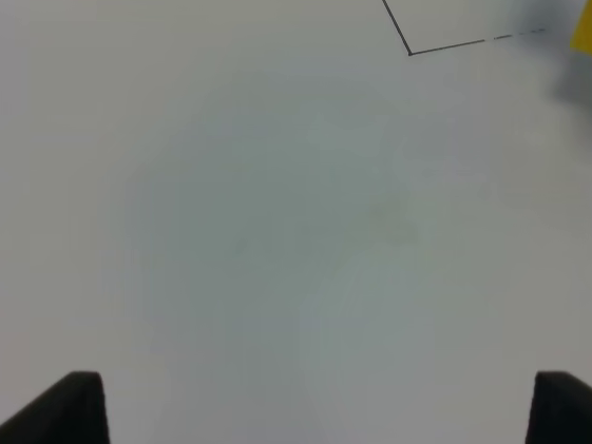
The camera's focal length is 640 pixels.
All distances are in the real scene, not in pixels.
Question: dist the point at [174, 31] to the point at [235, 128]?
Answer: 0.14 meters

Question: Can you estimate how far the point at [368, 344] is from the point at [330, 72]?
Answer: 0.26 meters

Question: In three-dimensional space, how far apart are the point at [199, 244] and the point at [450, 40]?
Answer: 0.30 meters

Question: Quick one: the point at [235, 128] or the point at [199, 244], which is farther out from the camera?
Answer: the point at [235, 128]

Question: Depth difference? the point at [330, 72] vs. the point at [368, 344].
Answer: 0.17 meters

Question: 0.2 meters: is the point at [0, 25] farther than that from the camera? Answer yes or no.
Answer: yes

